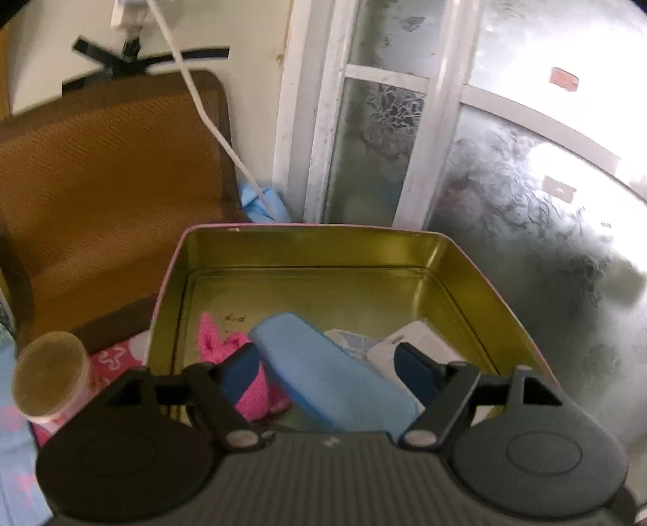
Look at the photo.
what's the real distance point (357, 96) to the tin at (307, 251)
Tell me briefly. The distance separating point (357, 96) and the tin at (307, 251) is roughly 26.9 cm.
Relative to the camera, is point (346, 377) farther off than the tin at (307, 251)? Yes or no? No.
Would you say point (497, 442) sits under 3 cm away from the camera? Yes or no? No.
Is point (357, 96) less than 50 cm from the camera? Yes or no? Yes.
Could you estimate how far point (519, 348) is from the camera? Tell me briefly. The estimated depth of point (519, 348) from the camera is 24.6 cm.
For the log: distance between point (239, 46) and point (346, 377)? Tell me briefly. The distance of point (239, 46) from point (346, 377) is about 45.2 cm.
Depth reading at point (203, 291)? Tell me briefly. From the viewpoint of this photo, point (203, 291) is 29.9 cm away.
